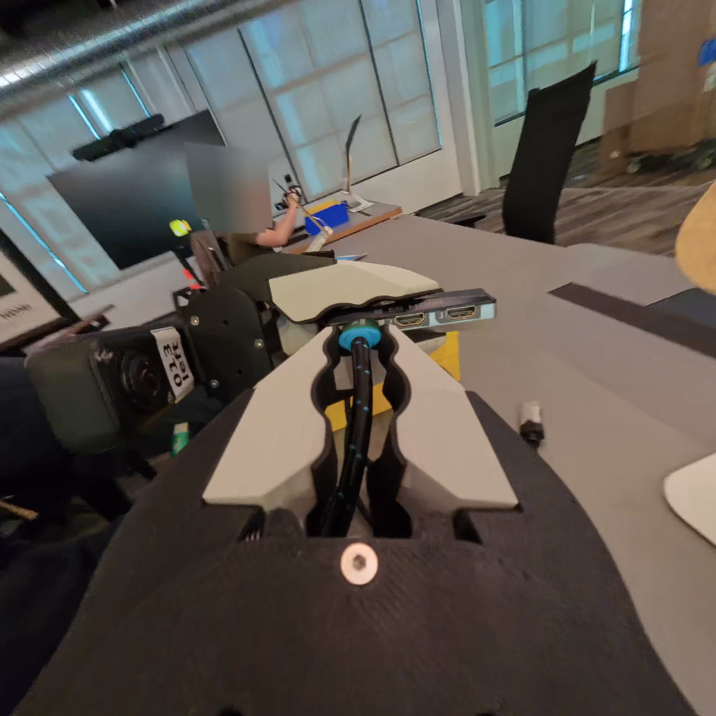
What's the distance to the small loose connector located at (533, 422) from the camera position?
31.0 cm

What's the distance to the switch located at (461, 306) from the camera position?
15.4 cm

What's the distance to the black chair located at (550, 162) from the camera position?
91.9 cm

